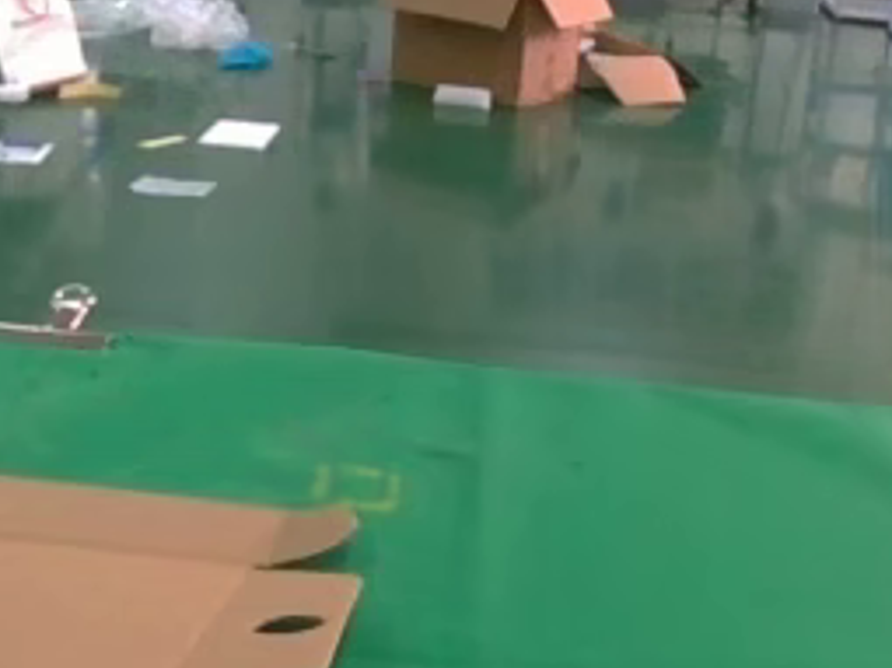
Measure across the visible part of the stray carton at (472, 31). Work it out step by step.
Physical size ≈ 56.7 cm
Edges: (397, 25), (582, 41)
Size in the image = √((582 - 397)² + (41 - 25)²) = 186 px
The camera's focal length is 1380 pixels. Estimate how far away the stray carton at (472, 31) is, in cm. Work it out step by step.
Depth = focal length × physical size / size in the image = 1380 × 56.7 / 186 = 420.7 cm
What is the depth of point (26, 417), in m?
0.669
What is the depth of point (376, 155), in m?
3.674
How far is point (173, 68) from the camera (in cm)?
428.2
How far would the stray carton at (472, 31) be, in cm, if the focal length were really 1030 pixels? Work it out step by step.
Depth = focal length × physical size / size in the image = 1030 × 56.7 / 186 = 314.0 cm
